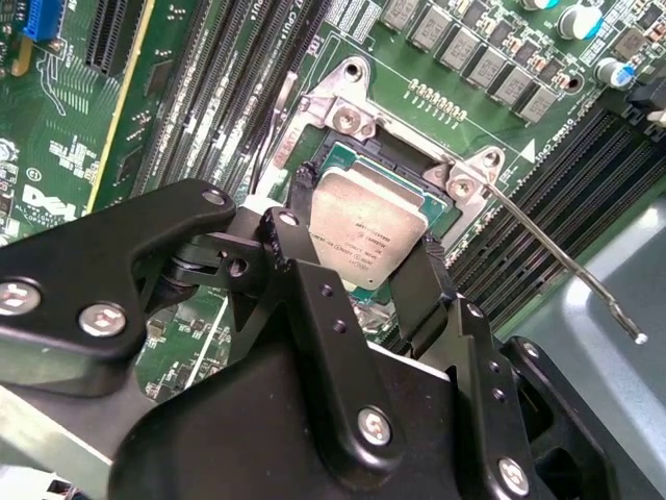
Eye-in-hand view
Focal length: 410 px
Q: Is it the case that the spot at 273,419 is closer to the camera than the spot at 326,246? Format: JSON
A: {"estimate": true}
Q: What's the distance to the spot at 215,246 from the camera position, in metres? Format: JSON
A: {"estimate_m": 0.101}
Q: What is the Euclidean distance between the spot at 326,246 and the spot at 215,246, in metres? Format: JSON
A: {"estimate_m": 0.055}
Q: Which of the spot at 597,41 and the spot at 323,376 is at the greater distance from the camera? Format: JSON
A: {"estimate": "spot at 597,41"}
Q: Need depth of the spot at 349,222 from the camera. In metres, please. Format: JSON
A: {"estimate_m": 0.144}
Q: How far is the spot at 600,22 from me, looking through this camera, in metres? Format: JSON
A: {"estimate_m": 0.112}
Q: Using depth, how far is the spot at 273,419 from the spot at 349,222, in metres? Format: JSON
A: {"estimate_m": 0.090}
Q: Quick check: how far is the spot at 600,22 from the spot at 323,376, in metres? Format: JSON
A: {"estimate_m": 0.121}
